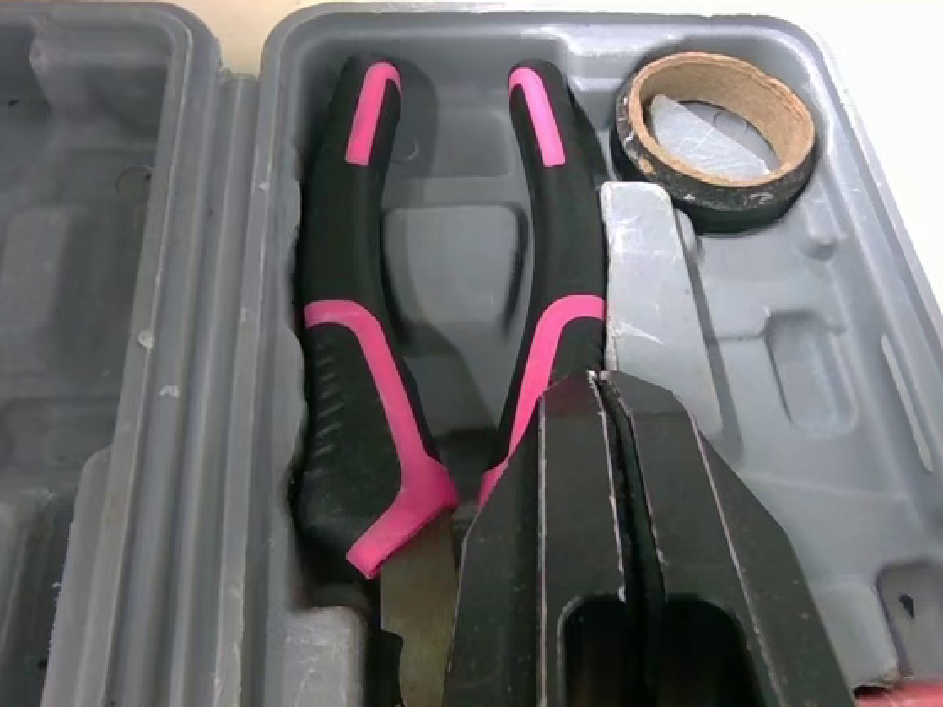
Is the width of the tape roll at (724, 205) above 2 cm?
yes
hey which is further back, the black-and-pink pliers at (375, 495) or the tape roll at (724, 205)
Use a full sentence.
For the black-and-pink pliers at (375, 495) versus the tape roll at (724, 205), the deeper object is the tape roll.
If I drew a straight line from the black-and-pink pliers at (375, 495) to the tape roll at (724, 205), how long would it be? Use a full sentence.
Measured in 3D, the distance from the black-and-pink pliers at (375, 495) to the tape roll at (724, 205) is 8.0 cm.
